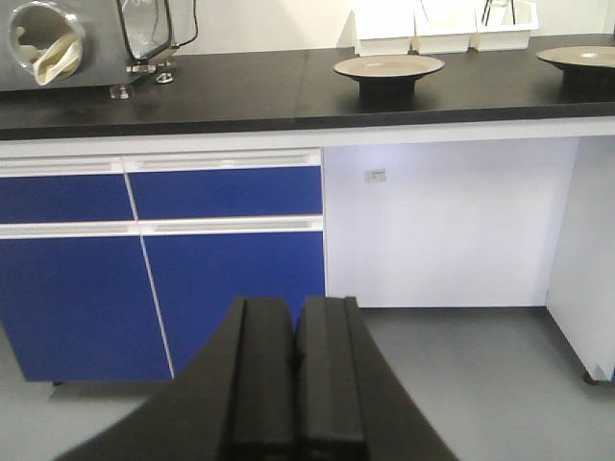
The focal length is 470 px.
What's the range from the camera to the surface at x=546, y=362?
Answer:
~130.8 cm
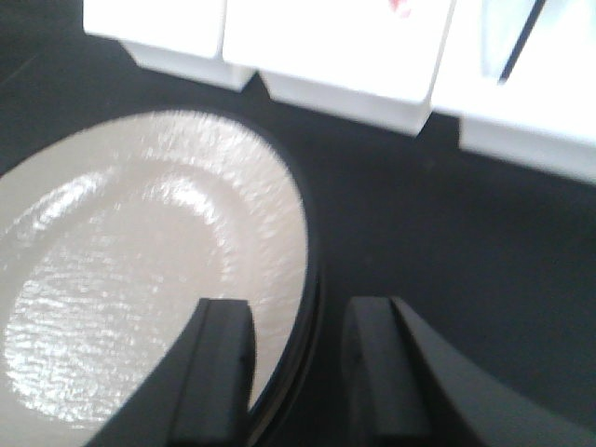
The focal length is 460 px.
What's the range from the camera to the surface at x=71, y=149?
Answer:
~28.2 cm
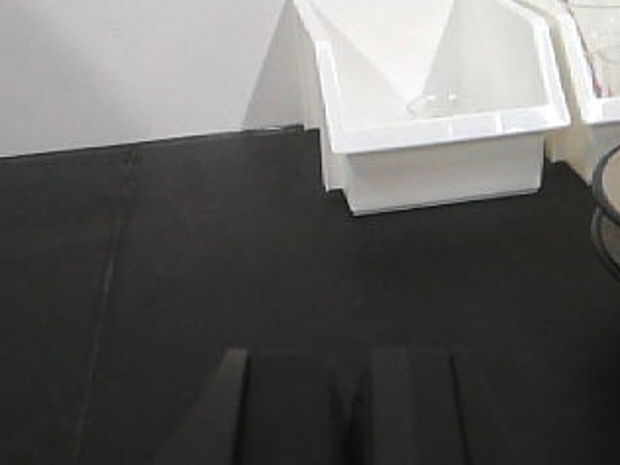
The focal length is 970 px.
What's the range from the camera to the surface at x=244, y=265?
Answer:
~59.5 cm
